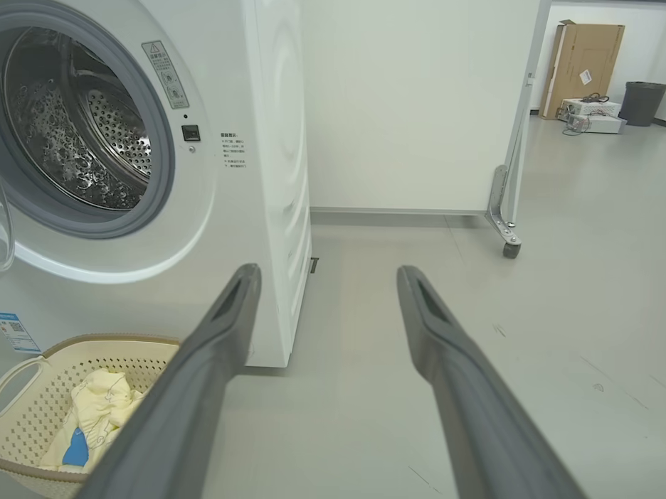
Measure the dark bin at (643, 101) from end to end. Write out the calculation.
Physical size ~ 28.7 cm
Endpoints: (638, 126), (648, 82)
Size in pixels = sqrt((648 - 638)**2 + (126 - 82)**2) = 45 px
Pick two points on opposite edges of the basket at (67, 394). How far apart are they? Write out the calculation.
Physical size ~ 24.1 cm
Endpoints: (10, 475), (110, 334)
Size in pixels = sqrt((110 - 10)**2 + (475 - 334)**2) = 173 px
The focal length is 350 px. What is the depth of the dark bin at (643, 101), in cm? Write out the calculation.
Depth = focal length * physical size / size in pixels = 350 * 28.7 / 45 = 223.2 cm
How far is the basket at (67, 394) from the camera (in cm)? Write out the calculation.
Depth = focal length * physical size / size in pixels = 350 * 24.1 / 173 = 48.8 cm
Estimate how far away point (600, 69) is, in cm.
247.5
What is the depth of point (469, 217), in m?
1.302
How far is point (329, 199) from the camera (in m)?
1.166
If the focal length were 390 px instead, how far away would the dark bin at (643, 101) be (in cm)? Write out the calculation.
Depth = focal length * physical size / size in pixels = 390 * 28.7 / 45 = 248.7 cm
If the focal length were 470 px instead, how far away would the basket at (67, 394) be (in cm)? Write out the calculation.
Depth = focal length * physical size / size in pixels = 470 * 24.1 / 173 = 65.5 cm
